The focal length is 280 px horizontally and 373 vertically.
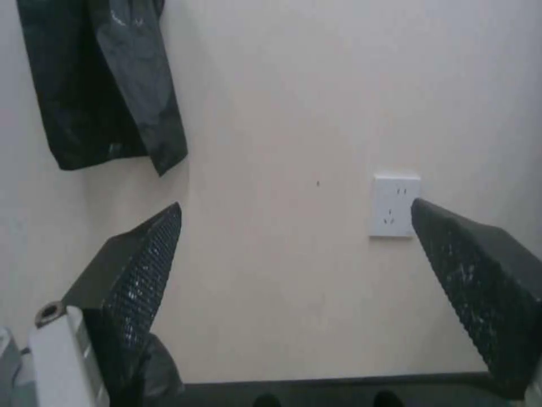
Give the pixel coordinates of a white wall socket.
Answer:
[393,204]

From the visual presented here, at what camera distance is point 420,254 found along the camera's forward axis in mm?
434
